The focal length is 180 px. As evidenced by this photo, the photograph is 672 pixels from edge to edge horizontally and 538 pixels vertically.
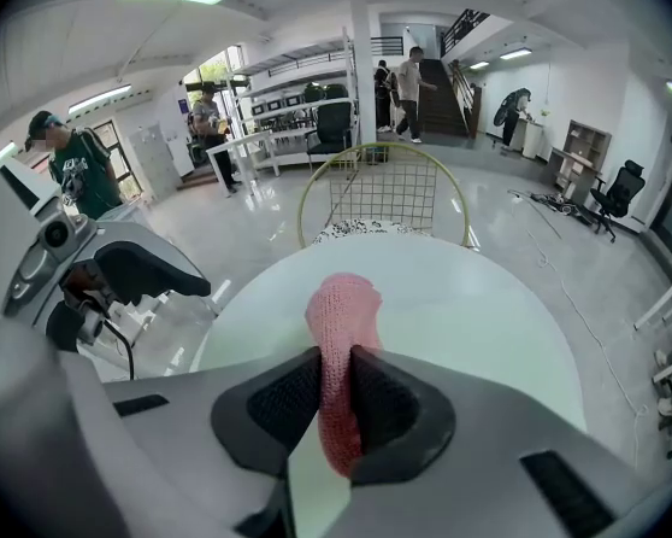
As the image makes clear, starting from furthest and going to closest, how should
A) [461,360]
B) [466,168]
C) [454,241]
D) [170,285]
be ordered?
[466,168] → [454,241] → [461,360] → [170,285]

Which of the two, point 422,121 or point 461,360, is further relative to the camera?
point 422,121

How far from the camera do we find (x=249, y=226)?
1762mm

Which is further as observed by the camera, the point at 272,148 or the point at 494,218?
the point at 272,148

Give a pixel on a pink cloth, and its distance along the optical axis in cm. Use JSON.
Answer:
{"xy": [343, 302], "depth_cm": 11.4}

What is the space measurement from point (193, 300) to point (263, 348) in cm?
134.6

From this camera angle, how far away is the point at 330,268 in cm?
27.1

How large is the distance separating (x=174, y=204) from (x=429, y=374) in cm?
447.1

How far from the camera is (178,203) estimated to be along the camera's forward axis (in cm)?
277.2

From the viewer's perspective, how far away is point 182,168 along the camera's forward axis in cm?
334.8

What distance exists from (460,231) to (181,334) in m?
2.245

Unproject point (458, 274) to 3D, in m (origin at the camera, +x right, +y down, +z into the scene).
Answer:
(0.178, 0.010, 0.236)

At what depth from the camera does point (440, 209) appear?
158.6cm

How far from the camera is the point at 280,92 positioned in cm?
204.9

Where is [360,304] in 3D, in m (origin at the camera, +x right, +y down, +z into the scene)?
(0.016, 0.023, 0.117)

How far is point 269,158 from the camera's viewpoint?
286.5 cm

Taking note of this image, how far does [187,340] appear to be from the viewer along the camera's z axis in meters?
0.937

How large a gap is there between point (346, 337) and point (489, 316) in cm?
20.4
